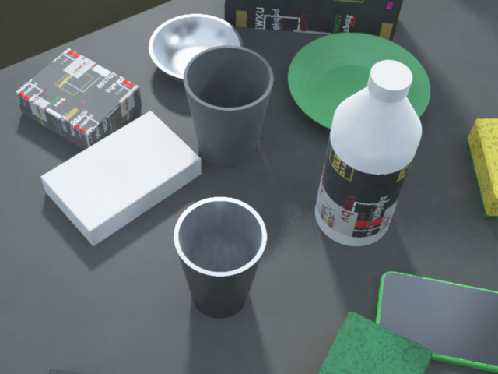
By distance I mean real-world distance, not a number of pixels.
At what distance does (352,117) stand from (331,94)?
20.7 centimetres

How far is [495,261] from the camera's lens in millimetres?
633

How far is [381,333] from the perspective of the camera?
545 mm

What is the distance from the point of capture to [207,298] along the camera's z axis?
0.553 metres

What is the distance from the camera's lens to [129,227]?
63.9 centimetres

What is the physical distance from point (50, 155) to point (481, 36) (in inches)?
19.29

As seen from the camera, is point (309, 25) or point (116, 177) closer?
point (116, 177)

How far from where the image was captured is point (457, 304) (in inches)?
23.54

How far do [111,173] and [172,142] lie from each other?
0.064m

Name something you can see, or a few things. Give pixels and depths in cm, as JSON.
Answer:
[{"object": "bowl", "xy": [188, 41], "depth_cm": 77.2}]

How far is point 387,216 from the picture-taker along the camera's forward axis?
0.613m

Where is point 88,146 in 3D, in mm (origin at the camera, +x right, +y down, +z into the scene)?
(-153, -38, 678)

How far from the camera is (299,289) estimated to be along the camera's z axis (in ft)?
2.000

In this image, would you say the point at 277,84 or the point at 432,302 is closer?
the point at 432,302

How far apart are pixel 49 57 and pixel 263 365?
408 mm

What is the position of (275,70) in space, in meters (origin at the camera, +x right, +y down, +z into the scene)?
(0.028, -0.125, 0.762)

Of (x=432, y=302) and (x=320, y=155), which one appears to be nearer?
(x=432, y=302)

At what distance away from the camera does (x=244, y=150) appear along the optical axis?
66.5 centimetres
